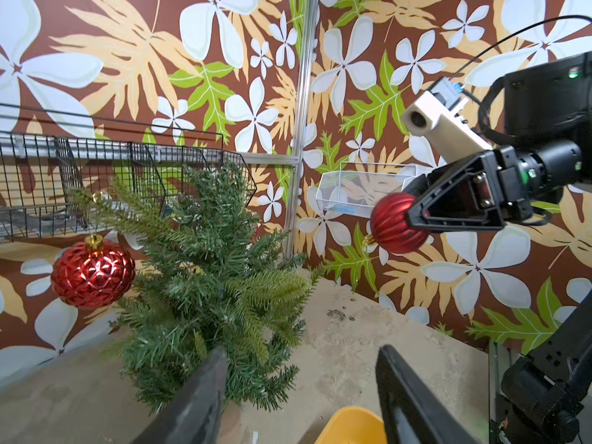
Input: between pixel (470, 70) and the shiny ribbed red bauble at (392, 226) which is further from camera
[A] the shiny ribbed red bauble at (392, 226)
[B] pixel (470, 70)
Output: [B] pixel (470, 70)
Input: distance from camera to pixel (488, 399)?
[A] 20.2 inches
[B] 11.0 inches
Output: [A] 20.2 inches
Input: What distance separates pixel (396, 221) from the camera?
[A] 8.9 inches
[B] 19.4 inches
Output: [A] 8.9 inches
